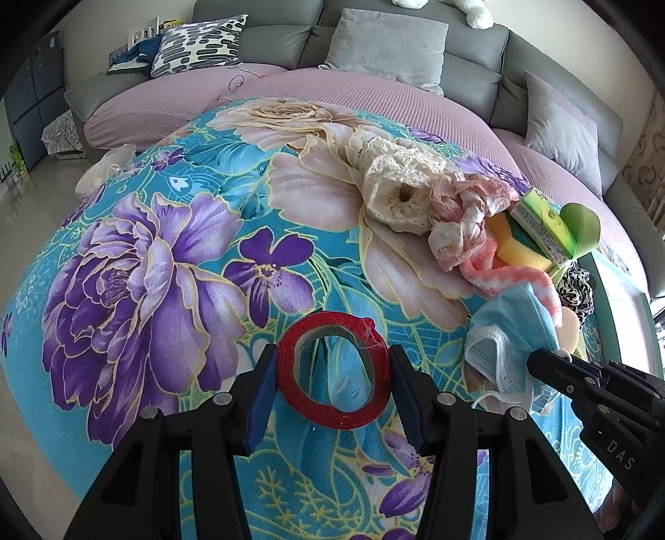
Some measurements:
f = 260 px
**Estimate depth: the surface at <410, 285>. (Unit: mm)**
179 millimeters or so.

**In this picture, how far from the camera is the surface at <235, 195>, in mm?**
Somewhere near 206 millimeters.

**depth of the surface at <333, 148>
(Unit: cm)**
25.7 centimeters, roughly.

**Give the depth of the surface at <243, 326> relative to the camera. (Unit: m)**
Depth: 0.144 meters.

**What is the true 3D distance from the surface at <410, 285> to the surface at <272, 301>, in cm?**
Around 9.7 centimeters, point to point.

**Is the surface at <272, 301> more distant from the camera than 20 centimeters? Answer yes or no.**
No.

